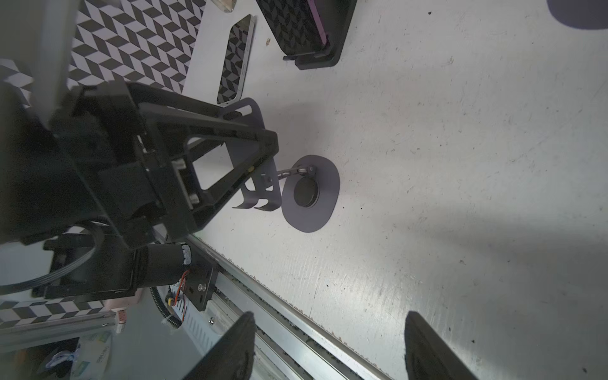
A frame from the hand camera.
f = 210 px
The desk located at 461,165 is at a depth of 15.9cm.
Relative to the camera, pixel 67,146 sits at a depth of 8.7cm.
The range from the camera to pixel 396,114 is 19.3cm.
